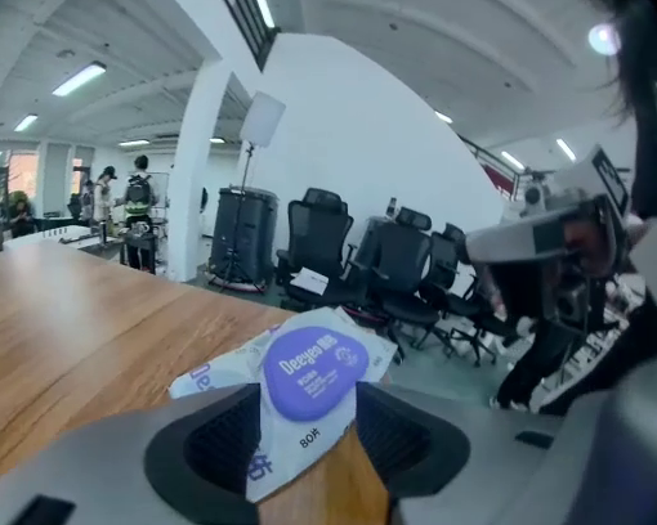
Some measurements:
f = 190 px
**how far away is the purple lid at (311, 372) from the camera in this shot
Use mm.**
148 mm

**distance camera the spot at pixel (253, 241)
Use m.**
1.854 m

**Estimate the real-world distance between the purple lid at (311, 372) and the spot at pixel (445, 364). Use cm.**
202.9 cm

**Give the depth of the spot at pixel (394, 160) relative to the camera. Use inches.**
89.8 in

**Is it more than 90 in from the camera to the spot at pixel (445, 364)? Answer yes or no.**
No

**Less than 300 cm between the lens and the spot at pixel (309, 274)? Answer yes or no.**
Yes

